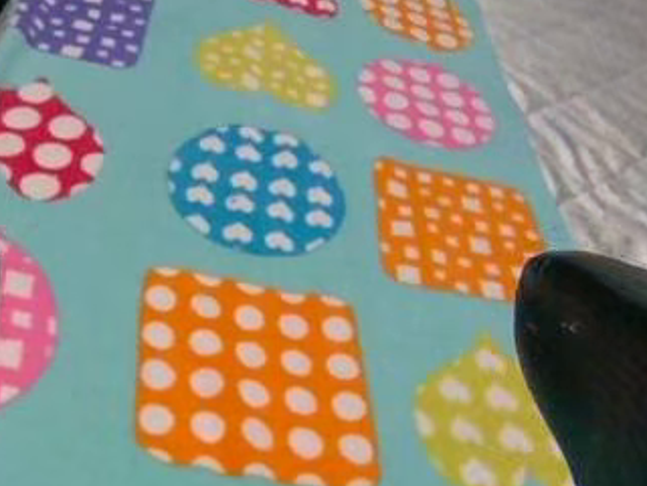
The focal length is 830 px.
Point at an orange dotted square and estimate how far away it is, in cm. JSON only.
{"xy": [251, 371], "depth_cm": 47.1}
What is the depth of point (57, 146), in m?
0.573
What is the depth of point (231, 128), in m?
0.639
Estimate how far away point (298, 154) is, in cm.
63.6
